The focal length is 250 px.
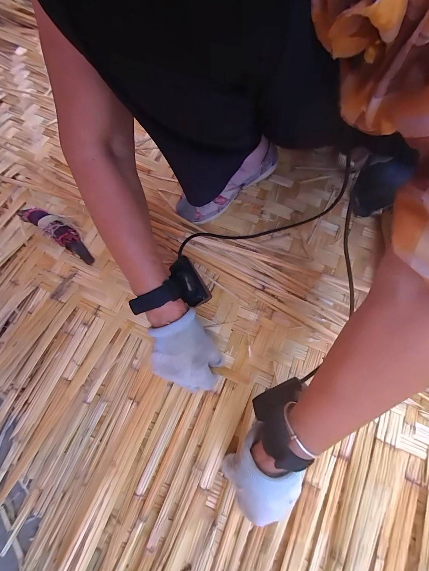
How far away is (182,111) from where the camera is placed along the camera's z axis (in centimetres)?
23.4

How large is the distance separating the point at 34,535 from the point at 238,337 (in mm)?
390

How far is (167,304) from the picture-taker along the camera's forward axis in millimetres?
304

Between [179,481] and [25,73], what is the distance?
2.841 ft

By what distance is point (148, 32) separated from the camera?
198mm

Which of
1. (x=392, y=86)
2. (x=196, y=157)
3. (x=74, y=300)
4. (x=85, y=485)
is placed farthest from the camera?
(x=74, y=300)

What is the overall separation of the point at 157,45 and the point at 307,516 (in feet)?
1.793

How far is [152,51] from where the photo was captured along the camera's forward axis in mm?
205

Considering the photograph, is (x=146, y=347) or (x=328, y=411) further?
(x=146, y=347)

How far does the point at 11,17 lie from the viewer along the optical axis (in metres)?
0.636

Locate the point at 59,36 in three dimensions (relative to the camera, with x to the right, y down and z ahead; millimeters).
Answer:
(-125, -201, 198)

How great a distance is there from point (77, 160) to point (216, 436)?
1.300 feet

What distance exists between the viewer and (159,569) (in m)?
0.307

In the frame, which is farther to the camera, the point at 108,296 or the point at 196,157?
the point at 108,296

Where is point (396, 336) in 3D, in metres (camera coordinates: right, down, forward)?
(0.134, 0.038, 0.182)

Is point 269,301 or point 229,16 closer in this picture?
point 229,16

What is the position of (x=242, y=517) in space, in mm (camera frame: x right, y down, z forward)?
(37, 312, 330)

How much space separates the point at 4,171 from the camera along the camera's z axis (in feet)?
1.577

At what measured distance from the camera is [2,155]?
0.493m

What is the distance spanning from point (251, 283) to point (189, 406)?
0.218 meters

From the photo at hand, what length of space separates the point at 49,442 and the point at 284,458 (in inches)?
13.23

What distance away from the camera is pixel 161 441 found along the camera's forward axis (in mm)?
354

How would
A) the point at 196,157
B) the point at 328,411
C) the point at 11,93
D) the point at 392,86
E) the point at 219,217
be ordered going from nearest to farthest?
the point at 392,86
the point at 328,411
the point at 196,157
the point at 219,217
the point at 11,93
